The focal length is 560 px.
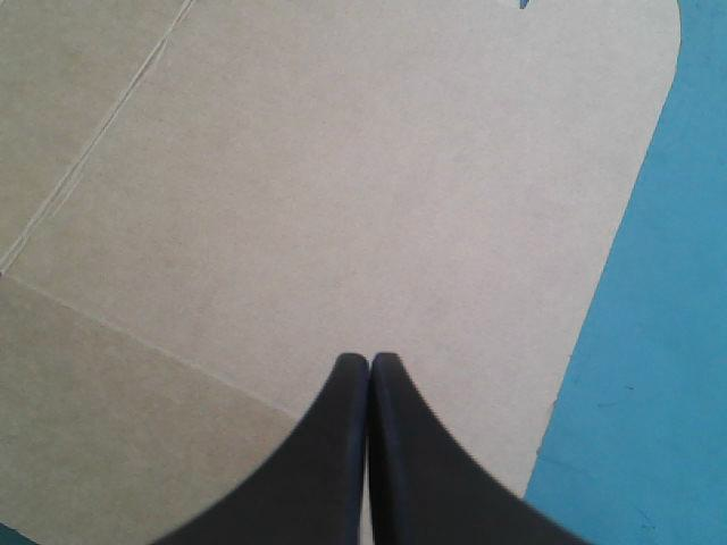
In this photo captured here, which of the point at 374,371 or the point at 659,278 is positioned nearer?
the point at 374,371

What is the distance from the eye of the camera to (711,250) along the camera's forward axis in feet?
1.024

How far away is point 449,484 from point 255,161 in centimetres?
25.7

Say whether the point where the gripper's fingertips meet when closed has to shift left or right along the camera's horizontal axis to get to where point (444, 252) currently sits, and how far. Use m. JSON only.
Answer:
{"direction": "right", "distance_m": 0.043}

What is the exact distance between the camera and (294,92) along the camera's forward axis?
0.321 meters

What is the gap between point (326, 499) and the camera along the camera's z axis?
0.068 m

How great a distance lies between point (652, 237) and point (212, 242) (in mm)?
239

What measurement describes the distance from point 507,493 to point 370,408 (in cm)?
3.2

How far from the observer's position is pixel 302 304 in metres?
0.288

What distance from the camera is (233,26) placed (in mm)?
330

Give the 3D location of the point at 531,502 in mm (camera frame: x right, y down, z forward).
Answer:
(81, 122, 270)

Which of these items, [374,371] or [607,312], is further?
[607,312]

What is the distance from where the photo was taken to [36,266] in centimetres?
28.5

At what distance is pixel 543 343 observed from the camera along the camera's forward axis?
291mm

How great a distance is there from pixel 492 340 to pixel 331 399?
207mm

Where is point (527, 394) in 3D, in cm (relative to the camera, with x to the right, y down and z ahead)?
(8.3, 7.5, 28.4)

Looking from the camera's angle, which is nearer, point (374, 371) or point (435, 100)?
point (374, 371)

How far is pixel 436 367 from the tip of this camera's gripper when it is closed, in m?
0.168

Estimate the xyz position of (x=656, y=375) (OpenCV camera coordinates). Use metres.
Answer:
(0.151, 0.066, 0.291)

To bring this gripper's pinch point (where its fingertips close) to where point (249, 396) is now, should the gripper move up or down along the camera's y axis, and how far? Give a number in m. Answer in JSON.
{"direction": "down", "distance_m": 0.041}

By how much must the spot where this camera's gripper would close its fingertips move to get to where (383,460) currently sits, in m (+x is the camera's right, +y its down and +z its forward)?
(0.002, 0.000, -0.038)

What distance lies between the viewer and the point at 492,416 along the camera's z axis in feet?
0.916

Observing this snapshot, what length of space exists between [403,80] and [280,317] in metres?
0.155

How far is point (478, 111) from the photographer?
326 mm

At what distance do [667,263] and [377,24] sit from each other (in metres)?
0.214
